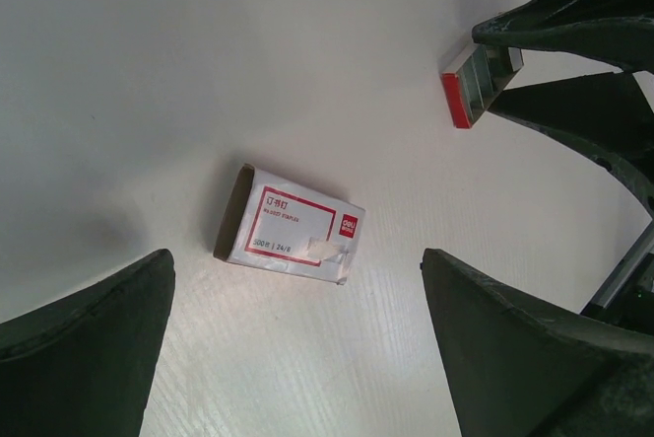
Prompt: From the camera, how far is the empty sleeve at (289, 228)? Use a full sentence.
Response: In this image, the depth of the empty sleeve at (289, 228) is roughly 7.1 inches.

